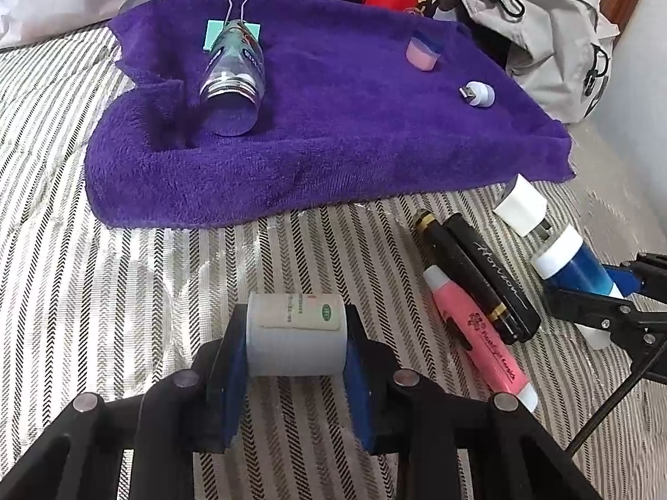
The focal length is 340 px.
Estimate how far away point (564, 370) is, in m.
0.133
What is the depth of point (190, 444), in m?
0.061
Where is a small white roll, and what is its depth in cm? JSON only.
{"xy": [297, 334], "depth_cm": 9.6}
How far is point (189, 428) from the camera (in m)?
0.064
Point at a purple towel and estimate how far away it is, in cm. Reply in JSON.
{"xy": [352, 124], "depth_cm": 20.4}
